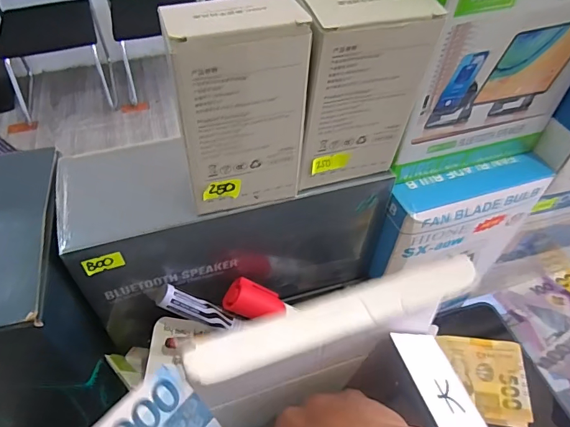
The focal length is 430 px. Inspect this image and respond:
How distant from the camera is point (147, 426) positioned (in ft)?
0.619

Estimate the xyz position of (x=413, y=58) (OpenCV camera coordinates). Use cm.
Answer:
(6.0, -7.3, 21.0)

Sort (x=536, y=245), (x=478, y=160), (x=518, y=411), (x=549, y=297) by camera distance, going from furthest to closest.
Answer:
1. (x=549, y=297)
2. (x=536, y=245)
3. (x=518, y=411)
4. (x=478, y=160)

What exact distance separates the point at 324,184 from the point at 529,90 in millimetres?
132

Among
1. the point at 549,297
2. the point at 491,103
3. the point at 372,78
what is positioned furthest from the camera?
the point at 549,297

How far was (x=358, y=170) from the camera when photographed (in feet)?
0.865

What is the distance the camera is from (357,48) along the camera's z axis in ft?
0.639

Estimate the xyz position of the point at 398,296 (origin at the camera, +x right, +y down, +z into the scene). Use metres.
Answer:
(0.060, 0.044, 0.233)

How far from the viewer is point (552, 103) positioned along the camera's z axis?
28.3 centimetres

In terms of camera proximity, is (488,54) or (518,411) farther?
(518,411)

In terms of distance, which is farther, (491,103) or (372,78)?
(491,103)

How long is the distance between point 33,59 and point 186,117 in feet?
8.882

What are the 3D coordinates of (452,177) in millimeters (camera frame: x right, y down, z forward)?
(112, -24, 300)

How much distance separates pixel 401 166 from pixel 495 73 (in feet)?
0.232

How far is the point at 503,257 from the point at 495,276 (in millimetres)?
80

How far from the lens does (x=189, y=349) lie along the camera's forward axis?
0.208 m

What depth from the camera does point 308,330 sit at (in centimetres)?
21.8

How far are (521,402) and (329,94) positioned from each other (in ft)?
0.948

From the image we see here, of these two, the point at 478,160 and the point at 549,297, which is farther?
the point at 549,297

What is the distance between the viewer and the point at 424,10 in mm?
195

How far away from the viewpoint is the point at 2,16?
7.024ft

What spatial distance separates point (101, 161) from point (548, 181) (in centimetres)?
30.2

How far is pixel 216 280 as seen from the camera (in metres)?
0.298
